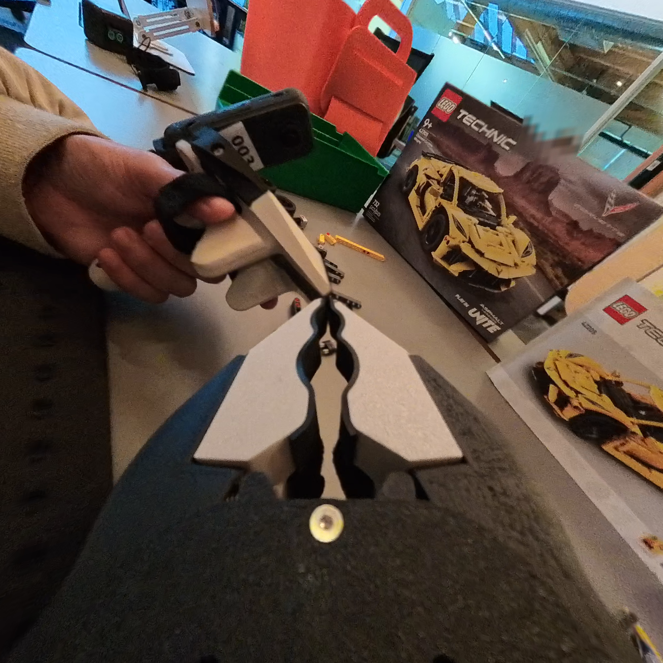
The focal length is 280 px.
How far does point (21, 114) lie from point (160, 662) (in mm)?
247

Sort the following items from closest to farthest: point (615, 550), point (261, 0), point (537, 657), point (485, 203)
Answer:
point (537, 657)
point (615, 550)
point (485, 203)
point (261, 0)

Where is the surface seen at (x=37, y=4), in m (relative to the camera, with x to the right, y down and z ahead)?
(-0.589, -0.654, 0.556)

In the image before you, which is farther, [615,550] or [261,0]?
[261,0]

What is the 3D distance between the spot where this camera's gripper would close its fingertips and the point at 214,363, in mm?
120

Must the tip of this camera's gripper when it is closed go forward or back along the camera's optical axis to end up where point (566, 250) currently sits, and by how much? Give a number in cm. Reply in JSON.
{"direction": "forward", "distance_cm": 24.7}

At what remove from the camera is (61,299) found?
0.177 m

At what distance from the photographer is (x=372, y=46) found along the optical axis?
22.56 inches

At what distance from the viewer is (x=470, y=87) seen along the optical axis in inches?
155.21

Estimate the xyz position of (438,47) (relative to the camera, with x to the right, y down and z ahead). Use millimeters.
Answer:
(1597, -4259, 4171)

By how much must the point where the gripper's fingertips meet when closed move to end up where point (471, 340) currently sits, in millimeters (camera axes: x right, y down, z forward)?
(236, 30, 316)

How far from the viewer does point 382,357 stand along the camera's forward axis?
0.095m

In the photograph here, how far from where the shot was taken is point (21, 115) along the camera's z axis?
0.498 ft

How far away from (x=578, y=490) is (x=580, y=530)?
5.9 cm

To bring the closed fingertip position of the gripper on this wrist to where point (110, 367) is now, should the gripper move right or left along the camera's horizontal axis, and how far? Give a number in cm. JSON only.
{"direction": "left", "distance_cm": 14.4}

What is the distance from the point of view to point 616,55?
3.079 m

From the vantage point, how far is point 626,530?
0.308 metres

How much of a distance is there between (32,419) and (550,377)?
1.562 ft

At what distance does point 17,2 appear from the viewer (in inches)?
61.57

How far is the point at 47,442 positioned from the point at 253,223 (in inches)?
5.74

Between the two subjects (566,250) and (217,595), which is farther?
(566,250)

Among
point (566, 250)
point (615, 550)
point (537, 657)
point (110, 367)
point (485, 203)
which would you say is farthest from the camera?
point (485, 203)

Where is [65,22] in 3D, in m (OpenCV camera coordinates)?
(-0.533, -0.617, 0.556)

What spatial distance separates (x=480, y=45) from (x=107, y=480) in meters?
6.122

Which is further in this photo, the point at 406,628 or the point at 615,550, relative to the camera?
the point at 615,550

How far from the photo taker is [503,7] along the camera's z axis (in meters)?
3.705

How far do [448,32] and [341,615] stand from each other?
6.461m
